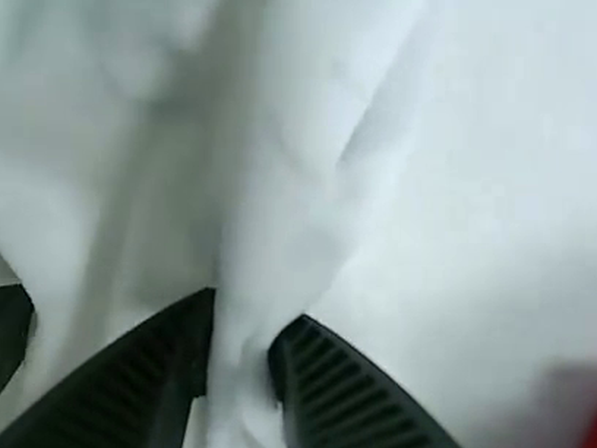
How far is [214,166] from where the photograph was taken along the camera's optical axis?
14.7 cm

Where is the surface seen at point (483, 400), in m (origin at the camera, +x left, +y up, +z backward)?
(-0.053, -0.051, -0.192)

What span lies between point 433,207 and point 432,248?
0.45 inches

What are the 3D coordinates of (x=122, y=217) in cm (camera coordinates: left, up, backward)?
(4.1, 0.2, -15.3)

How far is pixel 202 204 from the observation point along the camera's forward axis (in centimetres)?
14.9

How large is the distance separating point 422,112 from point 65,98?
8.8cm

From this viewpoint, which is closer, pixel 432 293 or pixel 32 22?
pixel 32 22

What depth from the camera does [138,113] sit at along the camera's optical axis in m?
0.149

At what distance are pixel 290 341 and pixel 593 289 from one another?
0.103m

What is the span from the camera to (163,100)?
0.487ft

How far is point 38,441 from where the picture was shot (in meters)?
0.089

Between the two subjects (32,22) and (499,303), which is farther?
(499,303)

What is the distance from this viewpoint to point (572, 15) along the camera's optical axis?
167mm

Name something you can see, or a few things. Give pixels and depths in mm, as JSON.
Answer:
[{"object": "white shirt", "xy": [171, 73], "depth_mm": 147}]

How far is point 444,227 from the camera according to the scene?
0.586ft

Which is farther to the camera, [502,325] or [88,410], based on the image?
[502,325]

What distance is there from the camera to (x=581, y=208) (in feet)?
0.590

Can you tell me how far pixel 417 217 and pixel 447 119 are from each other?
27mm
